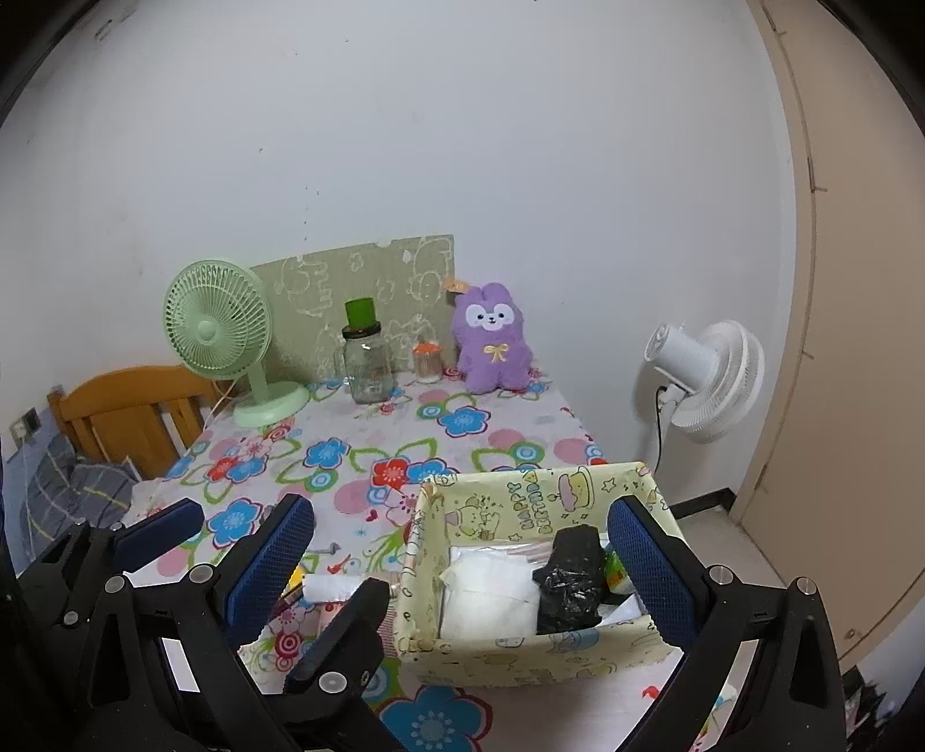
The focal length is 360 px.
[request] Which way, left or right in the camera view, would the jar near (365, 362) need to slide to close the horizontal gap with the green fan near (223, 333)?
A) right B) left
[reply] B
[request] Would shoving the green fan near (223, 333) rightward bring it closer to the middle of the picture?
A) no B) yes
[reply] B
